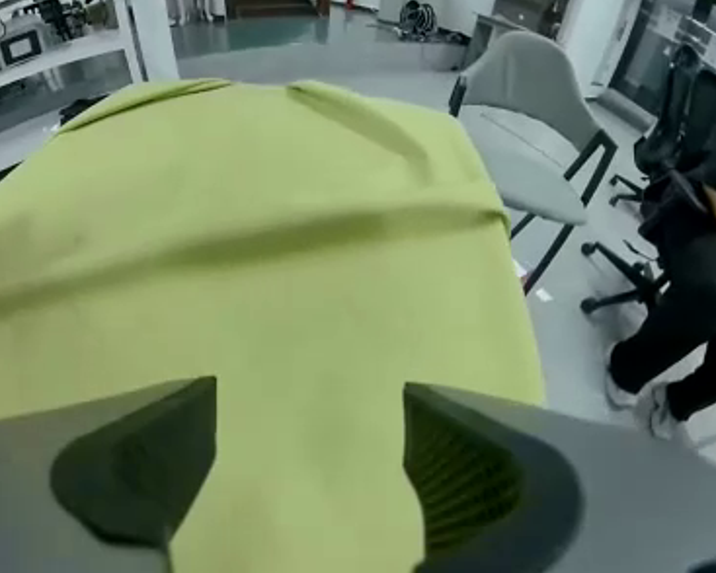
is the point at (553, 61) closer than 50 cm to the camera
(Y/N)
N.

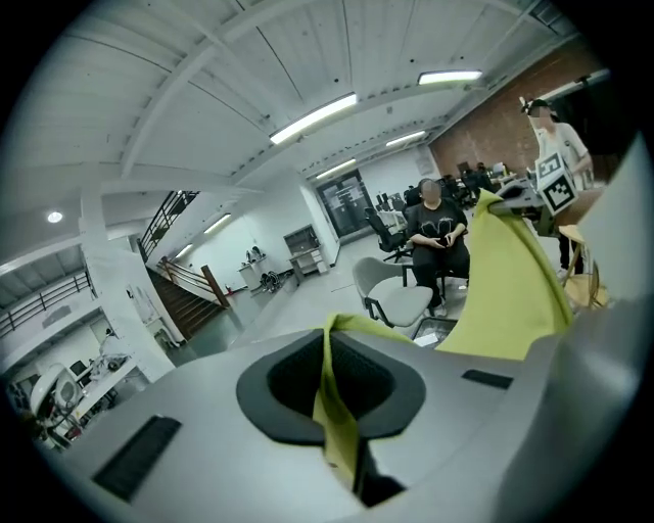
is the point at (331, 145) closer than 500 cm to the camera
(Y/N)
Y.

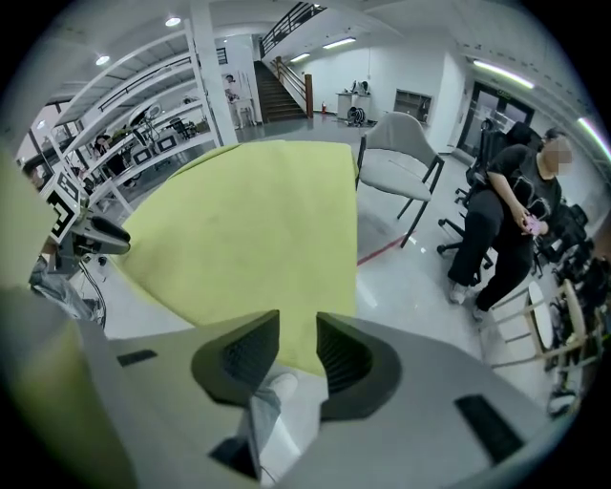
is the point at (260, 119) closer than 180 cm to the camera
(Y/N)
N.

